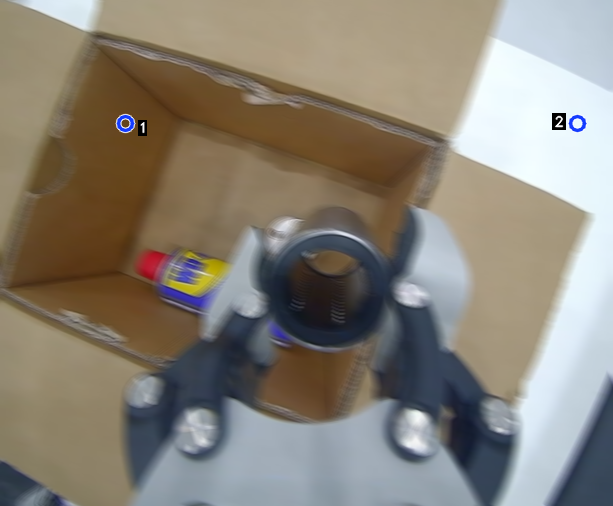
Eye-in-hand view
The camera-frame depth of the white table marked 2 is 347 millimeters.
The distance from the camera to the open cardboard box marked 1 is 300 millimeters.
